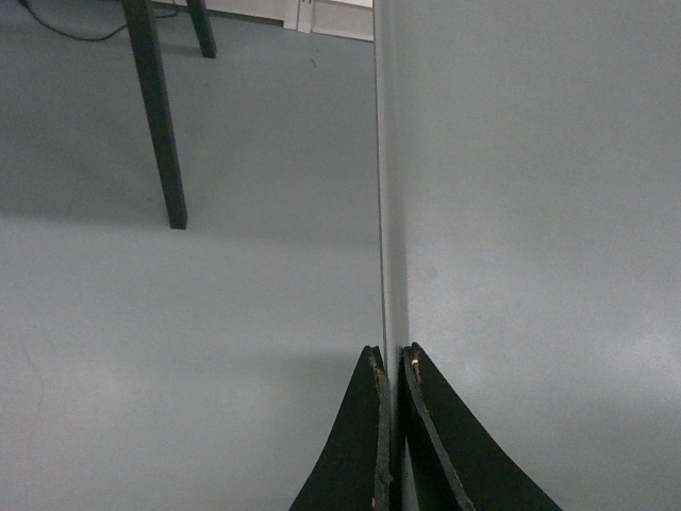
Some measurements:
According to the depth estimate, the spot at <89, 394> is 0.843 m from the camera.
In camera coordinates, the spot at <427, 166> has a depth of 0.124 m.
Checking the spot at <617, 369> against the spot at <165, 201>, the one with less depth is the spot at <617, 369>.
